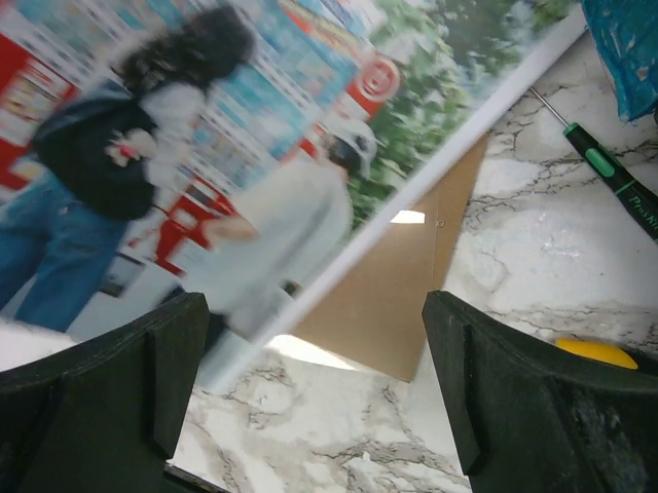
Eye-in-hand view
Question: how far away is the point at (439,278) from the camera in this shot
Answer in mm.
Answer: 283 millimetres from the camera.

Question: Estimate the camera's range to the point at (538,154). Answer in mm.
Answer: Depth: 265 millimetres.

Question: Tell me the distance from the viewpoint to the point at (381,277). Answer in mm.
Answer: Looks like 297 millimetres.

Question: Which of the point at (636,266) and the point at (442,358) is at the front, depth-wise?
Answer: The point at (442,358).

